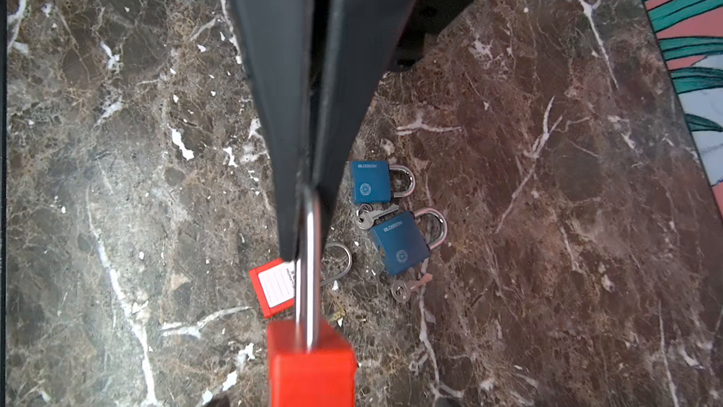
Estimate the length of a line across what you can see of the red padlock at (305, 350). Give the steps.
Physical span ≈ 2.0 cm
Edge pixels: (267, 350), (353, 350)
Span in the image = 353 - 267 = 86 px
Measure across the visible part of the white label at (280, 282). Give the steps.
Physical span ≈ 2.8 cm
Edge pixels: (274, 266), (287, 300)
Span in the image = √((287 - 274)² + (300 - 266)²) = 36 px
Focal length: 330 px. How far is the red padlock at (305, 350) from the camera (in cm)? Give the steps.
Distance from the camera = focal length · physical span / span in the image = 330 · 2.0 / 86 = 7.7 cm
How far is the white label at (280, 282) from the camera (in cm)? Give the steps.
Distance from the camera = focal length · physical span / span in the image = 330 · 2.8 / 36 = 25.7 cm
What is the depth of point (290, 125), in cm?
8.8
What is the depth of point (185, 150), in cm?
29.7
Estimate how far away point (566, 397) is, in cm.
30.8
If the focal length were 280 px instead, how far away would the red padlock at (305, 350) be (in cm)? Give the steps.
Distance from the camera = focal length · physical span / span in the image = 280 · 2.0 / 86 = 6.5 cm
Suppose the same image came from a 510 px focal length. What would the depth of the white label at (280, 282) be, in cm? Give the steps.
Distance from the camera = focal length · physical span / span in the image = 510 · 2.8 / 36 = 39.7 cm
